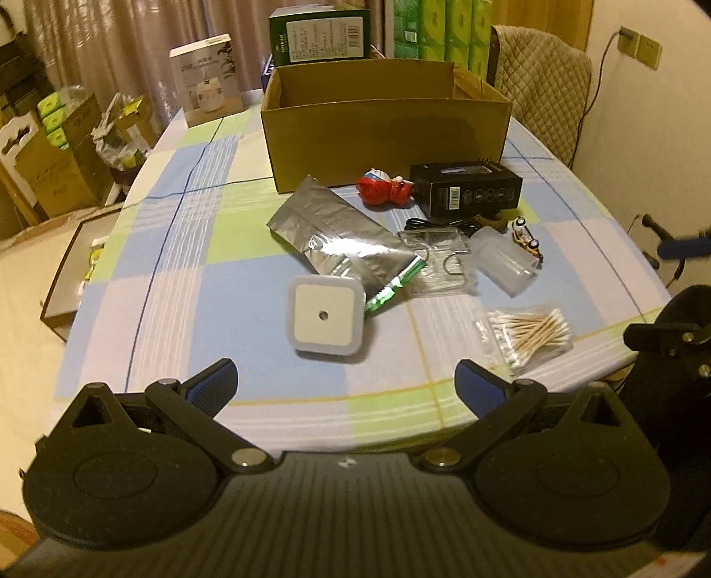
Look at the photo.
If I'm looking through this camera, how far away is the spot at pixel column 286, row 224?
35.5 centimeters
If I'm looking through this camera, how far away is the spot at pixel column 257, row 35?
122.2 centimeters
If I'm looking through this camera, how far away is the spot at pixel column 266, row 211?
42.4 centimeters
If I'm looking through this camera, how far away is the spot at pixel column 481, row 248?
33.4 centimeters
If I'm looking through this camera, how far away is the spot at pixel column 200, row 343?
30.1 centimeters
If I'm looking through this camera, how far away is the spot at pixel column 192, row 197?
45.7 centimeters
